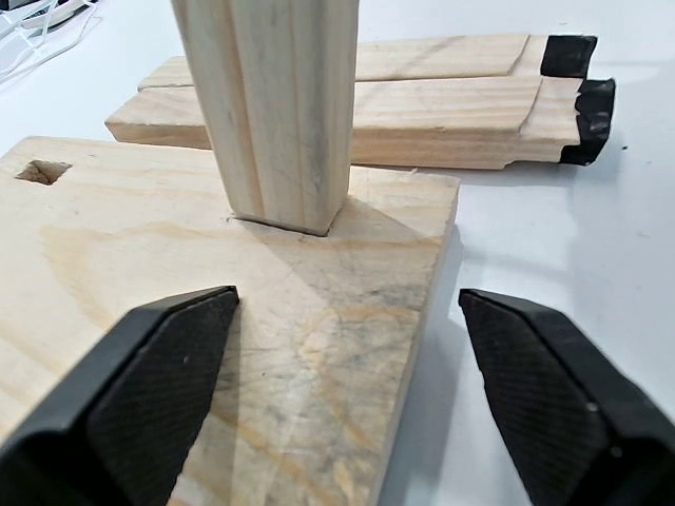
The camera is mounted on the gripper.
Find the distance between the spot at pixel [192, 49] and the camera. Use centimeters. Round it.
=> Around 8 centimeters.
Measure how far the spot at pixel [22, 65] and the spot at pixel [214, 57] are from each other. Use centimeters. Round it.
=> Around 50 centimeters.
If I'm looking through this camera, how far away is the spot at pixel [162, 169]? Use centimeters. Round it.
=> Around 14 centimeters.
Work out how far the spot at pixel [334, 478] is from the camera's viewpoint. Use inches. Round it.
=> Around 3 inches.
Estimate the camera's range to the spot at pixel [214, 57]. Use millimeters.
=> Around 79 millimeters.
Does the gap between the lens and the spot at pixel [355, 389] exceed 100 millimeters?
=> Nope.
